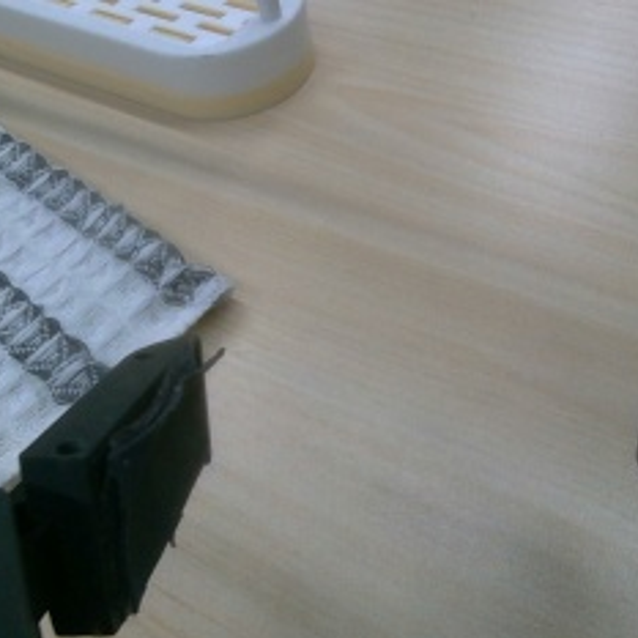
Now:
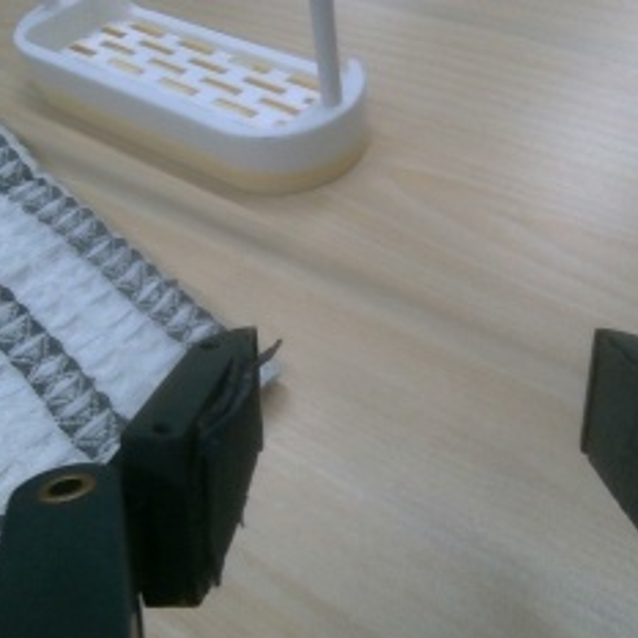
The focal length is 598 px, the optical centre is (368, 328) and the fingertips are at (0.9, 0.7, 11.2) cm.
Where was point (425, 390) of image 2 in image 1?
[383, 295]
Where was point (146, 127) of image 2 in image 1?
[80, 58]
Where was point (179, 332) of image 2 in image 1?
[127, 253]
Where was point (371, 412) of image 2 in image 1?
[328, 319]
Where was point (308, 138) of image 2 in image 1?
[248, 54]
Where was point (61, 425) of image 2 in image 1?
[12, 353]
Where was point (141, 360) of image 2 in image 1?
[89, 283]
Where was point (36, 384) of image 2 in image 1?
out of view
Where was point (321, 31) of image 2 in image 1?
out of view
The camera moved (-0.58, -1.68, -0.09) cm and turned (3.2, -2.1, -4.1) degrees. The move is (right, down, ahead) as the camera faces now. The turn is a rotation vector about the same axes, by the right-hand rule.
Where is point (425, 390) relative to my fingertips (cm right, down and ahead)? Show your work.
Same point in image 1: (383, 295)
Lens distortion: small
Corrected for the turn = (383, 295) rotated by (-3.2, 2.1, 4.1) degrees = (406, 330)
Parallax in y = 330 - 390 = -60 px
Pixels from centre = 330 - 328 = 2 px
Depth = (focal length · move down - pixels from centre · move ahead) / parallax = (598 · (-1.68) - 2 · (-0.09)) / (-60) = (-1004.64 - (-0.18)) / (-60) = -1004.46 / (-60) = 16.7 cm
Right of the camera = (x - centre x) · depth / focal length = (425 - 368) · 16.7 / 598 = 1.6 cm
Down from the camera = (y - centre y) · depth / focal length = (390 - 328) · 16.7 / 598 = 1.7 cm
From the fingertips = (right, down, depth) - fingertips = (1.6, 1.7, 16.7) - (0.9, 0.7, 11.2) = (0.7, 1.0, 5.5) cm
Between the fingers? no
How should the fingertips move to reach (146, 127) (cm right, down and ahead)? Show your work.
Same point in image 1: (80, 58)
Lens distortion: small
Corrected for the turn = (80, 58) rotated by (-3.2, 2.1, 4.1) degrees = (131, 83)
Parallax in y = 83 - 127 = -44 px
Pixels from centre = 83 - 328 = -245 px
Depth = (focal length · move down - pixels from centre · move ahead) / parallax = (598 · (-1.68) - (-245) · (-0.09)) / (-44) = (-1004.64 - 22.05) / (-44) = -1026.69 / (-44) = 23.3 cm
Right of the camera = (x - centre x) · depth / focal length = (146 - 368) · 23.3 / 598 = -8.6 cm
Down from the camera = (y - centre y) · depth / focal length = (127 - 328) · 23.3 / 598 = -7.8 cm
From the fingertips = (right, down, depth) - fingertips = (-8.6, -7.8, 23.3) - (0.9, 0.7, 11.2) = (-9.5, -8.5, 12.1) cm
Between the fingers? no
